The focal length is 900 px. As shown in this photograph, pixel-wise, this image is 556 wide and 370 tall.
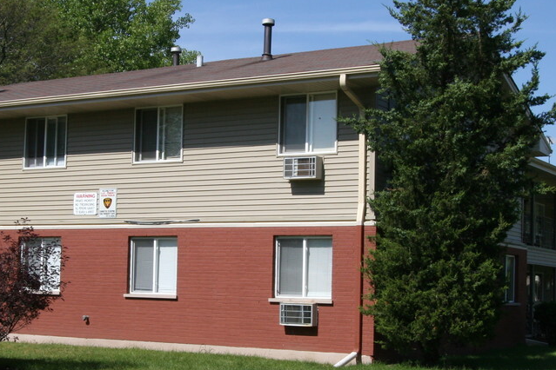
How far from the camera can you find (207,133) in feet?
61.3

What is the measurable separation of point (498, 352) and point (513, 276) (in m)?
3.30

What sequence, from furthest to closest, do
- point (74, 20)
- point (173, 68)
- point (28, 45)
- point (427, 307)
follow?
point (74, 20), point (28, 45), point (173, 68), point (427, 307)

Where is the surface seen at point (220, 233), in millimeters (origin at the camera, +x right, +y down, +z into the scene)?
(-1163, 980, 18227)

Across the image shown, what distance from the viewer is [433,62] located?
1552 centimetres

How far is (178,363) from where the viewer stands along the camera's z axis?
15.3 m

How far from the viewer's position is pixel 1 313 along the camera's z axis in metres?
13.1

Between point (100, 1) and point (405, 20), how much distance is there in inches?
1620

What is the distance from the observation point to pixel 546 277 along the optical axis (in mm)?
29860

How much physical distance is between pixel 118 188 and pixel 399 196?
6.77 m

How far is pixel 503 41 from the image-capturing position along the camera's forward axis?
16.0 m

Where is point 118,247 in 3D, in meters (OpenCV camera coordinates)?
(-3.45, 1.35, 19.42)

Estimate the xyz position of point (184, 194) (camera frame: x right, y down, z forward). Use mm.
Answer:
(-1943, 212, 18819)

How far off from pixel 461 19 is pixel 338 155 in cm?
331

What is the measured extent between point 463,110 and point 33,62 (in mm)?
30357

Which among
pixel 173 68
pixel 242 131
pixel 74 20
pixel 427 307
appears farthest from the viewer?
pixel 74 20

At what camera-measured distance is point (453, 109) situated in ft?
50.6

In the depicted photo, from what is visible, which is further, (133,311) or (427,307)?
(133,311)

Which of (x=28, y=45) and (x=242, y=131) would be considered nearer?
(x=242, y=131)

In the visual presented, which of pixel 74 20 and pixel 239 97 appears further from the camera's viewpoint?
pixel 74 20

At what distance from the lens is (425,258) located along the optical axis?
1547 centimetres

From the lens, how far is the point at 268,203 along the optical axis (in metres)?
17.8

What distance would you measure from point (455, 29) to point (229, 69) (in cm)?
617
